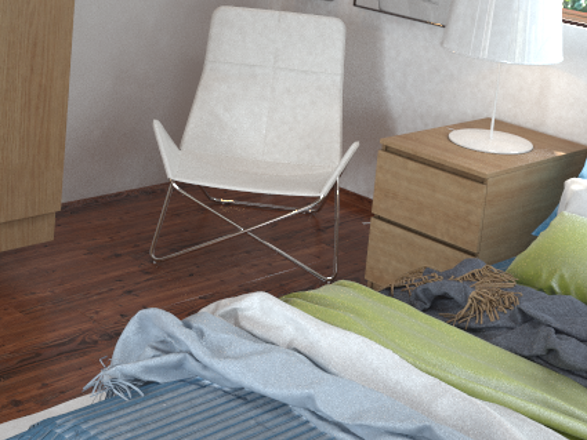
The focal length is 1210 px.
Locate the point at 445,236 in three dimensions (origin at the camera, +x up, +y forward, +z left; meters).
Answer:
(-0.05, 3.82, -0.47)

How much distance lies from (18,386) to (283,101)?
1.60 metres

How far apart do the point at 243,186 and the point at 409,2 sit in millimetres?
1077

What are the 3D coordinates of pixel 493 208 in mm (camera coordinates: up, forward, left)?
(37, 3751, -615)

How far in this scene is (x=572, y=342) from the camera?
2.76 m

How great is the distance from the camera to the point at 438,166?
382 centimetres

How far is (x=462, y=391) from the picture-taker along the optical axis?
2.64 m

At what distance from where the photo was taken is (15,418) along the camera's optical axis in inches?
123

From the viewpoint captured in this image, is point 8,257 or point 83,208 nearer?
point 8,257

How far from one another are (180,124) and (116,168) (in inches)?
13.3

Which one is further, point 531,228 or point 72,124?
point 72,124

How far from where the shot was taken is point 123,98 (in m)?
4.69

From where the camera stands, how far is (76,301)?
3811 mm

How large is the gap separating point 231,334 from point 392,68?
7.12 ft

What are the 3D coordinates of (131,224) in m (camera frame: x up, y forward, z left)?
(-0.01, 4.49, 0.59)

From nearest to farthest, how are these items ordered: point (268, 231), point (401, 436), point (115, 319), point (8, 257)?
point (401, 436) < point (115, 319) < point (8, 257) < point (268, 231)

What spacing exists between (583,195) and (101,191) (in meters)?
1.98

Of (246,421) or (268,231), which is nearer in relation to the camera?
(246,421)

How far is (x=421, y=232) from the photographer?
12.9 ft

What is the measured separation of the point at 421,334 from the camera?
2.87 metres

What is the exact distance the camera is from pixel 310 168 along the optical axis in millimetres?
4340

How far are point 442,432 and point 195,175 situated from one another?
71.1 inches

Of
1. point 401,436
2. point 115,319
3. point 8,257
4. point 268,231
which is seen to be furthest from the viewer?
point 268,231
